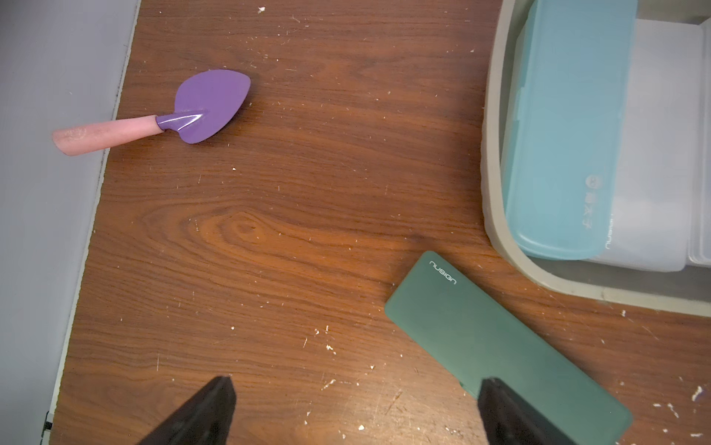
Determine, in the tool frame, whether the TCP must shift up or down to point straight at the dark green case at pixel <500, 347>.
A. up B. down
B. down
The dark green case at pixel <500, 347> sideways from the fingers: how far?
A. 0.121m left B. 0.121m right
B. 0.121m right
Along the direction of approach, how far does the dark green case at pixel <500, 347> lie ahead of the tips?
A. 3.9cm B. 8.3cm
B. 8.3cm
